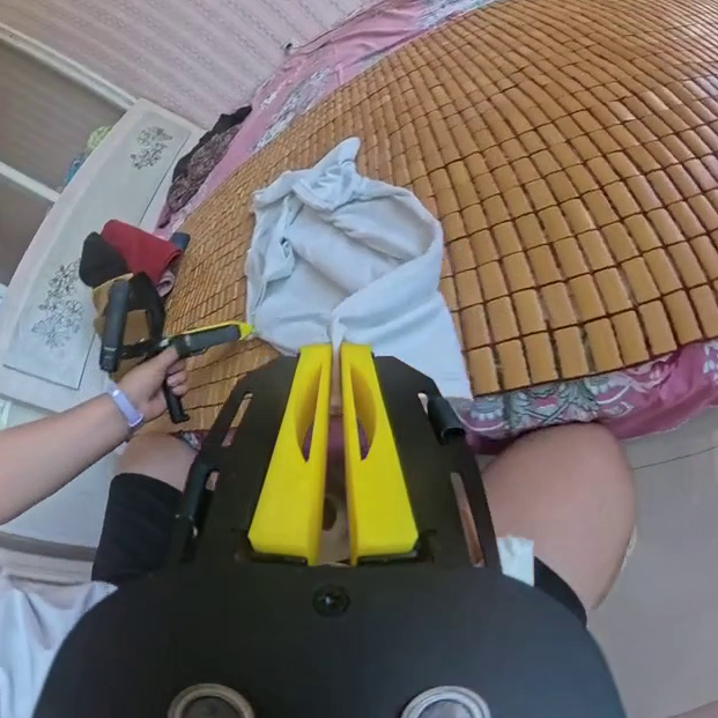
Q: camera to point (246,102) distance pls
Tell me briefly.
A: The depth at point (246,102) is 1.294 meters.
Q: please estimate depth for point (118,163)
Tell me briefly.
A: From the lens, point (118,163) is about 1.172 meters away.
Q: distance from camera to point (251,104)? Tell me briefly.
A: Point (251,104) sits 1.191 meters from the camera.
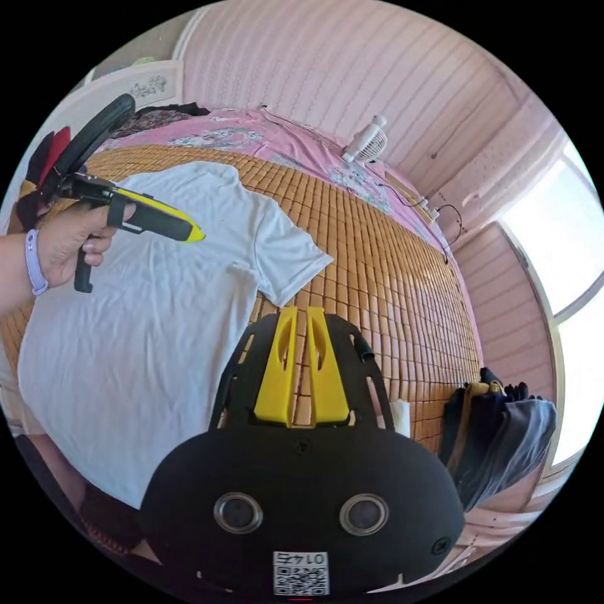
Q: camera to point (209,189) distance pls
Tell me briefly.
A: The depth at point (209,189) is 0.295 meters.
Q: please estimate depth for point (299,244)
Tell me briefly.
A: From the lens, point (299,244) is about 0.306 meters away.
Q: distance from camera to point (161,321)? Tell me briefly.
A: Point (161,321) sits 0.181 meters from the camera.
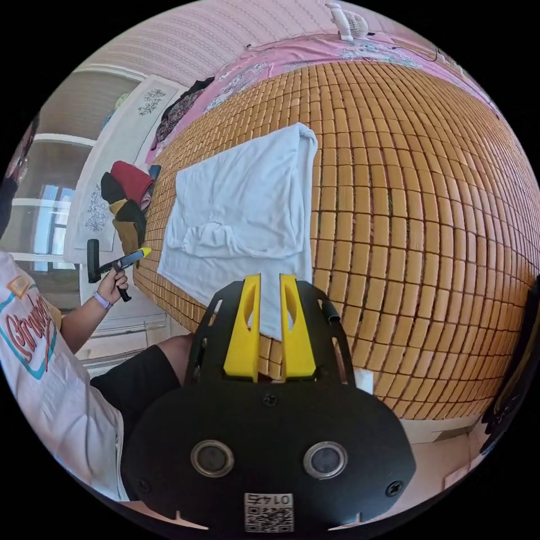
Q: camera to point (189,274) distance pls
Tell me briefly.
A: The depth at point (189,274) is 0.347 meters.
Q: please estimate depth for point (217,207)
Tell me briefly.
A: From the lens, point (217,207) is about 0.307 meters away.
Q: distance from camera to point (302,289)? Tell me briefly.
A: Point (302,289) sits 0.099 meters from the camera.
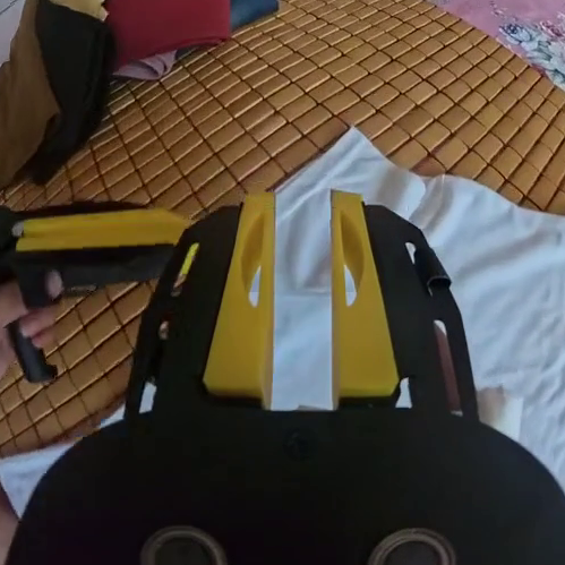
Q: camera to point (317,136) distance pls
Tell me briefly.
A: The depth at point (317,136) is 0.269 meters.
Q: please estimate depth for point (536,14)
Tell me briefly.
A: From the lens, point (536,14) is about 0.276 meters away.
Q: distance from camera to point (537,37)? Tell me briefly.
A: Point (537,37) sits 0.265 meters from the camera.
